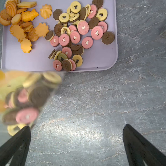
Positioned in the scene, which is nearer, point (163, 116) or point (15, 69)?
point (163, 116)

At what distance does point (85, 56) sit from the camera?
0.26 m

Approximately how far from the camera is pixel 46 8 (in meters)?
0.28

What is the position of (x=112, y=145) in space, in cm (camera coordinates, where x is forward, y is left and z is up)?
(24.4, -7.3, -14.6)

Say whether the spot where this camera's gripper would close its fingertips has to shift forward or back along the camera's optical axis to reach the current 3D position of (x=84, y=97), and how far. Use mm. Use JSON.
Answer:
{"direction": "forward", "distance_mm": 165}

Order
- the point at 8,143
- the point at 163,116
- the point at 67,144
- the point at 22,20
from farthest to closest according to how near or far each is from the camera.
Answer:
the point at 22,20
the point at 67,144
the point at 163,116
the point at 8,143

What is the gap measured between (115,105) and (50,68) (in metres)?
0.21

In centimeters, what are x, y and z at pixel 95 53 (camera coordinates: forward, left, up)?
(25.7, -3.4, 7.5)

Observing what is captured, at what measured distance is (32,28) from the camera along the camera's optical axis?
0.951ft

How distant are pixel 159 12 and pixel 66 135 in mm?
381

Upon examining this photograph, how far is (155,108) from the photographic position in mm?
231

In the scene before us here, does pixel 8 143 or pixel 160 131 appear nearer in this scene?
pixel 8 143

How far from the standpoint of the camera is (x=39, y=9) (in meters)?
0.30

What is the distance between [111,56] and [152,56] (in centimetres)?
9.2

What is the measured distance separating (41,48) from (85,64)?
0.15 meters

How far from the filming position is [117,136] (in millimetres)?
242

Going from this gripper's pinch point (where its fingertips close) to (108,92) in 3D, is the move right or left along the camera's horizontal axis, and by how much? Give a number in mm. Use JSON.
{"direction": "right", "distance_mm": 73}

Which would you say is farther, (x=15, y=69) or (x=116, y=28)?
(x=15, y=69)

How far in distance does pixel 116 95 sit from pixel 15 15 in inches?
15.21

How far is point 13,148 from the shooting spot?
0.07m

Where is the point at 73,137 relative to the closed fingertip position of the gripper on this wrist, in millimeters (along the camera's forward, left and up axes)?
(166, 20, -95)

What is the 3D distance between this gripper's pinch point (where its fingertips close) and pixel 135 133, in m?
0.05

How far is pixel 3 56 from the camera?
0.31 metres

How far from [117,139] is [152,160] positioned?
0.20 m

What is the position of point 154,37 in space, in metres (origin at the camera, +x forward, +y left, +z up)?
(0.236, -0.170, 0.102)

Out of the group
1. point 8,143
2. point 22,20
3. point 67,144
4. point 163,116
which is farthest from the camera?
point 22,20

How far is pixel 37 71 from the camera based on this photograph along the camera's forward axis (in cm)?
29.0
